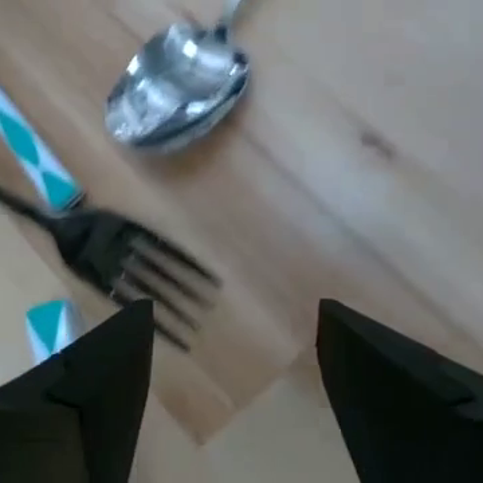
Operator: how far left right up down to get on the striped handle at [54, 183]
Measure in inches. A rough figure will do. Write numbers in words.
Robot: two inches left, one inch up
Operator: Quick one: fingertip distance to the fork at [114, 252] in inches? A rough figure will do. Write numbers in words.
Robot: two inches
Operator: how far r the fingers from the spoon at [185, 71]
Measure in inches. A rough figure will do. Write numbers in words.
Robot: three inches
